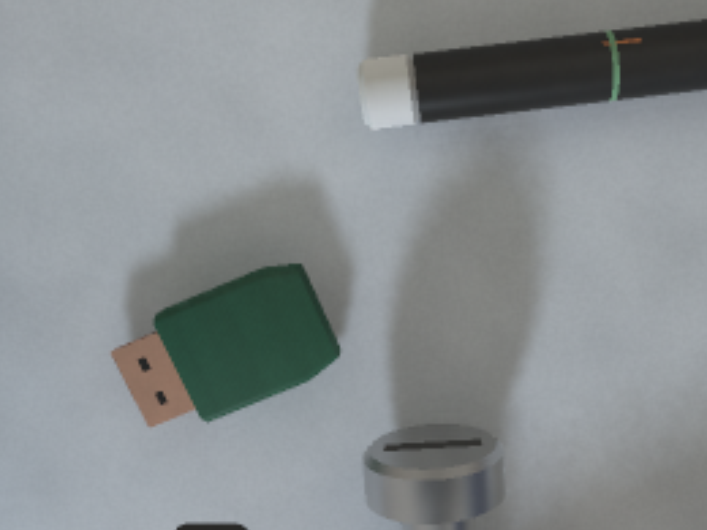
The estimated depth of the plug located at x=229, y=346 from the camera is 15 cm.
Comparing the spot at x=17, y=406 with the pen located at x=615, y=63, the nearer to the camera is the pen located at x=615, y=63.
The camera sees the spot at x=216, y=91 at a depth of 15 cm.
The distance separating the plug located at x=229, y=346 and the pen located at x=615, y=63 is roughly 7 cm.
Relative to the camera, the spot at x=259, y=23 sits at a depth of 14 cm.
